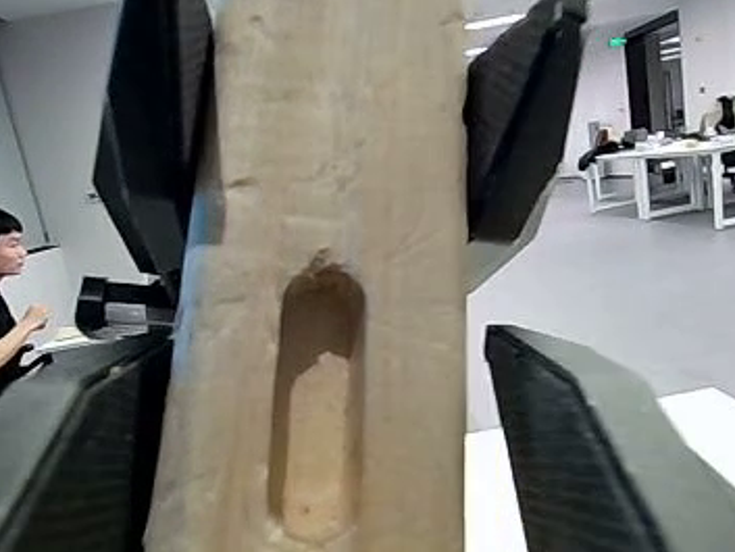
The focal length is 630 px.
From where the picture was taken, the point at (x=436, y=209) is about 0.088 meters away.
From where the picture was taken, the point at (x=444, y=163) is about 0.090 meters away.
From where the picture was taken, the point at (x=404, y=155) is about 0.090 meters away.
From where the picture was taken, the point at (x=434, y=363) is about 0.082 meters away.
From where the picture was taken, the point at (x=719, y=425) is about 0.728 meters away.
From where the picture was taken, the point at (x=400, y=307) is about 0.084 meters away.
